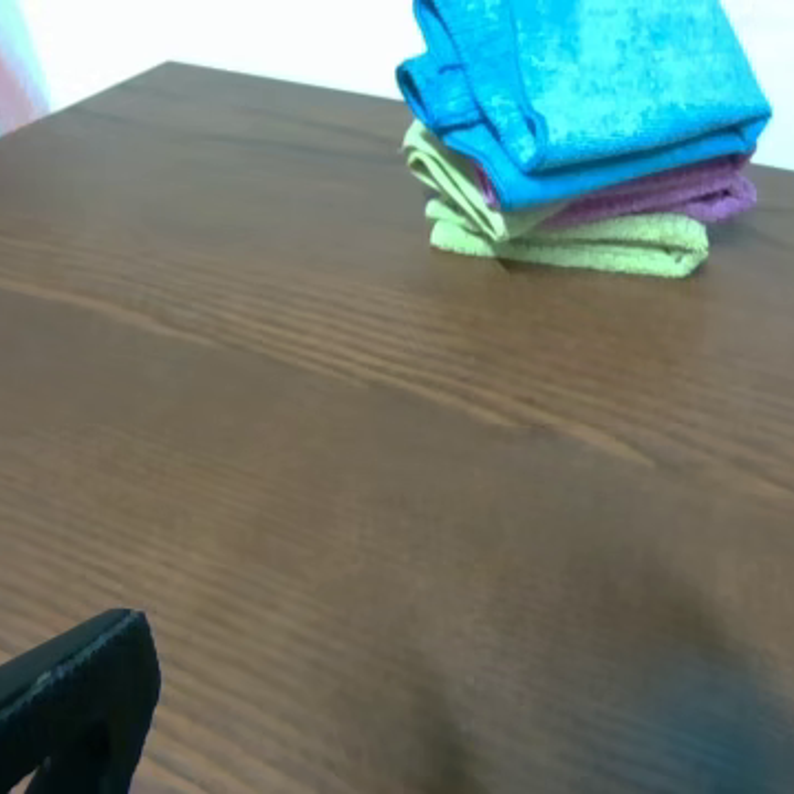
Q1. Shift the hand to face the light-green cloth at (442, 168): how much over and up or down? (Unit: millimetres)
A1. left: 22 and up: 11

Q2. Would you say the purple cloth at (706, 190) is left or right of the gripper?
A2. right

Q3. How far ahead of your fingertips is the purple cloth at (706, 190), counting only the way the gripper faces? (Unit: millimetres) Digits only.
A3. 346

Q4. Along the approach direction, how far must the gripper still advance to reach the light-green cloth at (442, 168)? (Unit: millimetres) Digits only.
A4. 347

